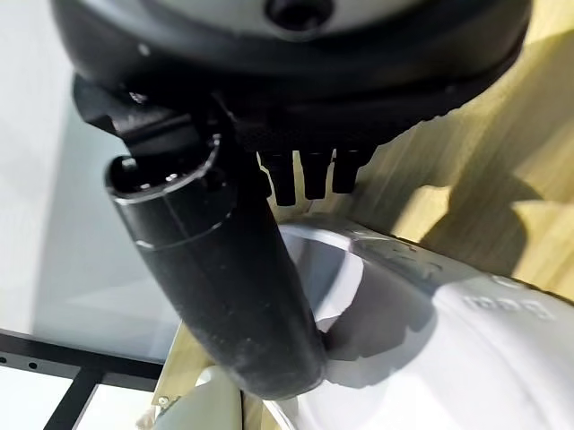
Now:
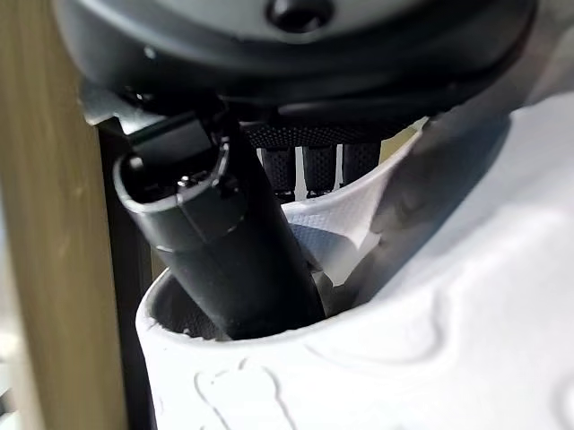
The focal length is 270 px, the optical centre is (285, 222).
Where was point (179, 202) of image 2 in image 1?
moved
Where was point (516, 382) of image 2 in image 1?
out of view
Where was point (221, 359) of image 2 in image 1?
out of view
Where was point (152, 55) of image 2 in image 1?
on the gripper
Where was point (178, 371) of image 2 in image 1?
out of view
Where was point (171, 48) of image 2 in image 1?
on the gripper
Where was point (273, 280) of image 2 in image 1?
on the gripper
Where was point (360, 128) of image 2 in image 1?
on the gripper
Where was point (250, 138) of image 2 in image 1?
on the gripper
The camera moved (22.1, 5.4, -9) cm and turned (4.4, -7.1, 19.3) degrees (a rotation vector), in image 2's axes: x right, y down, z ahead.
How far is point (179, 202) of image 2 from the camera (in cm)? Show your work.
Match in image 1: it moved, so can't triangulate
Estimated depth ≈ 5.2 cm
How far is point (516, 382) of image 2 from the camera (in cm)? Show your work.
Match in image 1: out of view, so can't triangulate
Estimated depth ≈ 4.8 cm
